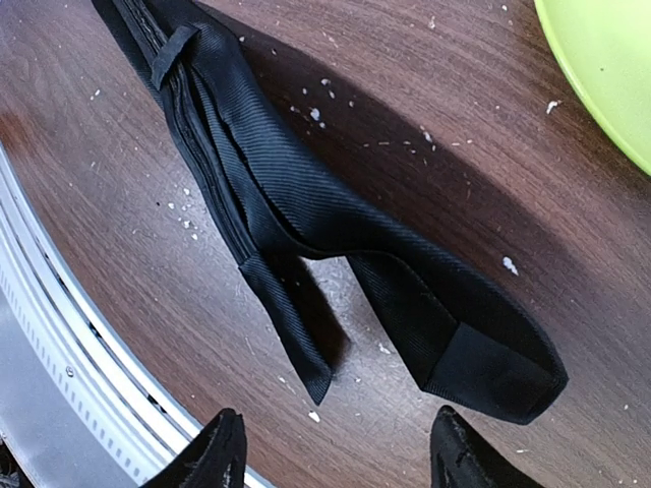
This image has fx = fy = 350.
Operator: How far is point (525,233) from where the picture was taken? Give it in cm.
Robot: approx. 12.3 centimeters
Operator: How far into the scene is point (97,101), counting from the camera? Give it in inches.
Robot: approx. 7.4 inches
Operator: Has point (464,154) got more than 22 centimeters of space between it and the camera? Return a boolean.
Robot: false
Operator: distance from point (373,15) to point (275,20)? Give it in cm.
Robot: approx. 5.0 centimeters
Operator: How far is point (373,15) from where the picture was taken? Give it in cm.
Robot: approx. 13.2 centimeters
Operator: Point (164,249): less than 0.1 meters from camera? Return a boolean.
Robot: false
